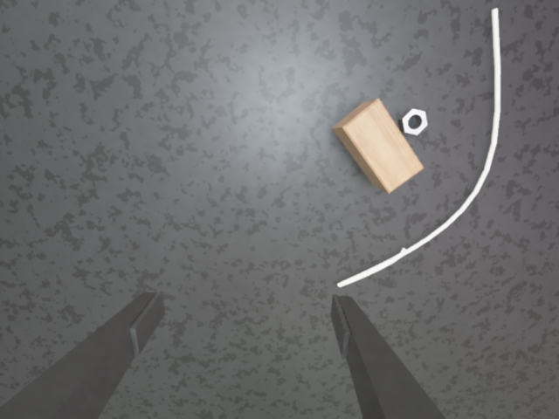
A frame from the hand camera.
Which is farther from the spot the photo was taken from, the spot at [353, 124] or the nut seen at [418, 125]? The nut seen at [418, 125].
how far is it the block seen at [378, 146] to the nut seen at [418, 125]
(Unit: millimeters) 60 millimetres.
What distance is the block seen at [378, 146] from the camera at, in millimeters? 203 millimetres.
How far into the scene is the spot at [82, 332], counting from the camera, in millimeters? 299 millimetres.
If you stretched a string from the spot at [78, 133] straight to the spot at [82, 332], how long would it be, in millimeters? 216 millimetres.
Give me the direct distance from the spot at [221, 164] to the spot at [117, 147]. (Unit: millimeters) 94 millimetres.
